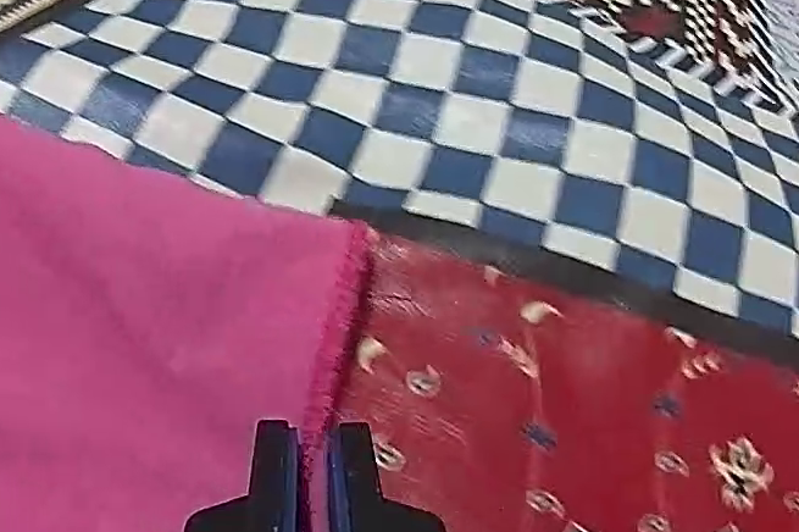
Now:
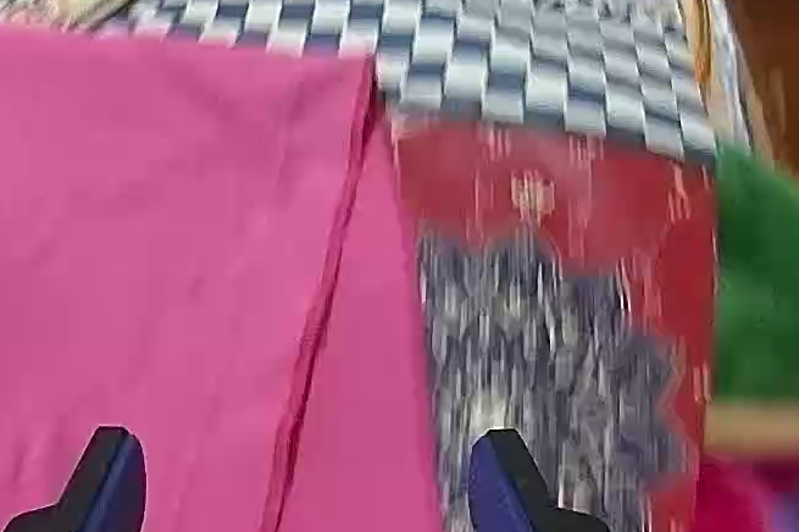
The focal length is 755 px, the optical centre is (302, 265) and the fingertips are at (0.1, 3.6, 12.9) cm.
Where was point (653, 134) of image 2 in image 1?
out of view
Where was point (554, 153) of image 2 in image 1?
[773, 388]
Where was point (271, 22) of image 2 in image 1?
[325, 55]
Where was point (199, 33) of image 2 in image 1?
[200, 52]
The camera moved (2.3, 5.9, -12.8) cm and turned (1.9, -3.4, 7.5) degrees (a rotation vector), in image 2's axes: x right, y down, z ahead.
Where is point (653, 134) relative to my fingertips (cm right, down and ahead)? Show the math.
In image 1: out of view, so can't triangulate
Depth by eye ≈ 26.3 cm
Right of the camera ≈ 13.4 cm
Down from the camera ≈ -5.0 cm
From the fingertips = (right, down, depth) - fingertips = (13.4, -5.0, 26.3) - (0.1, 3.6, 12.9) = (13.3, -8.6, 13.4) cm
If I closed now, would that point be between the fingertips? no
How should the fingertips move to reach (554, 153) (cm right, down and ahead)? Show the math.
In image 1: (773, 388)
Lens distortion: too large to triangulate
Depth by eye ≈ 26.3 cm
Right of the camera ≈ 9.2 cm
Down from the camera ≈ -4.1 cm
From the fingertips = (right, down, depth) - fingertips = (9.2, -4.1, 26.3) - (0.1, 3.6, 12.9) = (9.1, -7.7, 13.4) cm
If I closed now, would that point be between the fingertips? no
